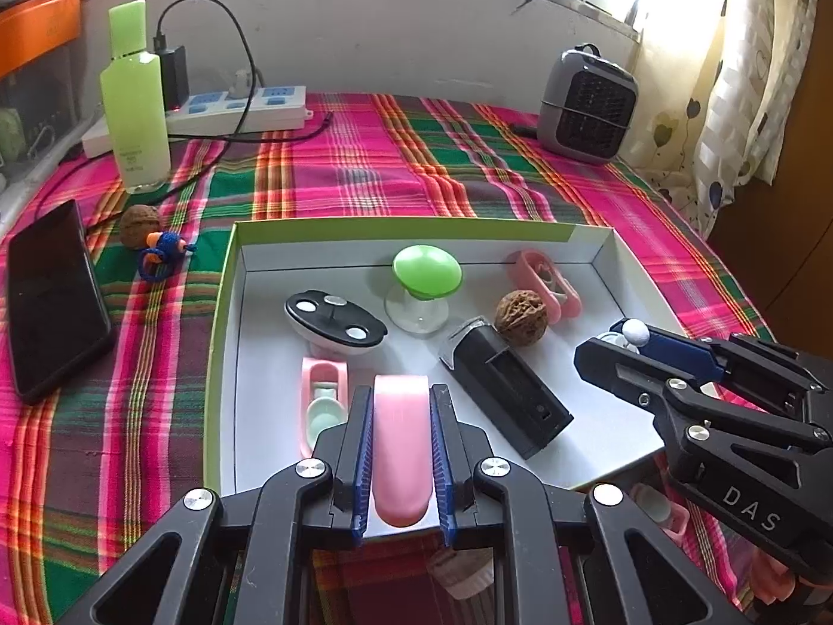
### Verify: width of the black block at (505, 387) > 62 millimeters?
no

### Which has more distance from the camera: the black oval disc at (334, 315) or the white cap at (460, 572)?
black oval disc

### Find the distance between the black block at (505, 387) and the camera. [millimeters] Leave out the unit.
147

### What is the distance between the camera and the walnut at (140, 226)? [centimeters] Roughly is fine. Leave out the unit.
18

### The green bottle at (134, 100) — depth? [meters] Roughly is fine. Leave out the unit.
0.18

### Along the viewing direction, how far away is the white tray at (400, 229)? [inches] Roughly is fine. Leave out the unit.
8

